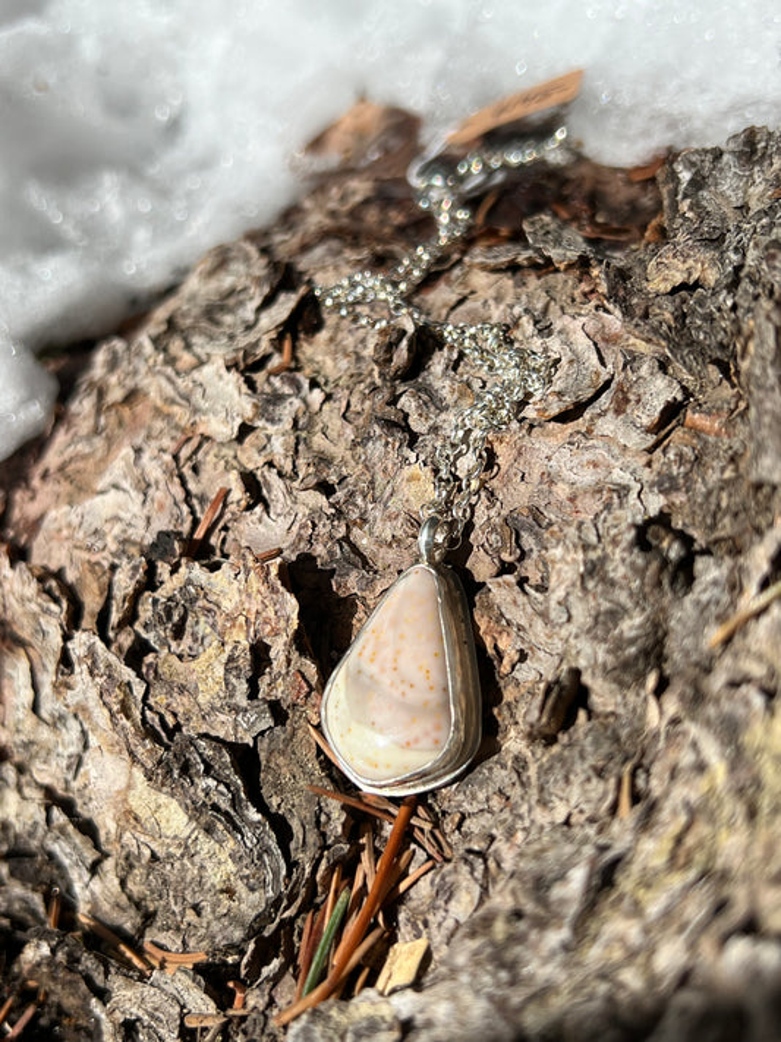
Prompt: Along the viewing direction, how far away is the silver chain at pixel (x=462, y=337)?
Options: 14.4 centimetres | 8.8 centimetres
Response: 14.4 centimetres

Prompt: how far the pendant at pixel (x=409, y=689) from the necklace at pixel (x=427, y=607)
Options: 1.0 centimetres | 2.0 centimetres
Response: 1.0 centimetres

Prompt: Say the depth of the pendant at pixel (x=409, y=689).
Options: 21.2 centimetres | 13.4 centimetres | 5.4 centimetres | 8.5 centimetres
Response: 13.4 centimetres

